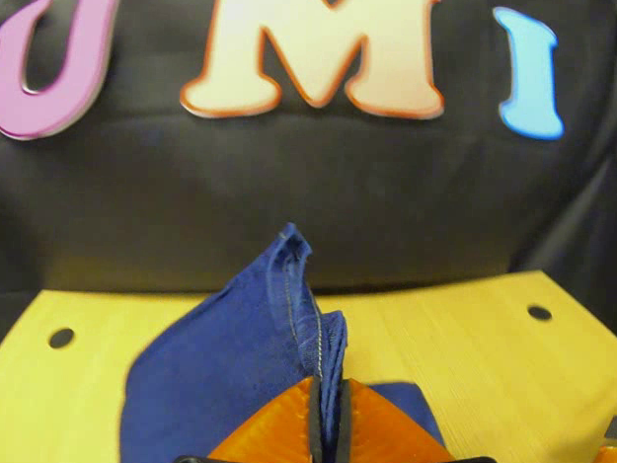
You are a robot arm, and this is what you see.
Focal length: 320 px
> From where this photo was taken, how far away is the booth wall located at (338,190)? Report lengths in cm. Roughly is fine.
42 centimetres
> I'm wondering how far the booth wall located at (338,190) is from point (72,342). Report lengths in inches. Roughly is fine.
18 inches
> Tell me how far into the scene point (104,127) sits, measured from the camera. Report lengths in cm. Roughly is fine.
33 centimetres
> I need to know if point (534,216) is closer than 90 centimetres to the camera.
yep
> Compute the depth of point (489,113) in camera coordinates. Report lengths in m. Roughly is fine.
0.41 metres
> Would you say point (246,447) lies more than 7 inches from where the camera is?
nope
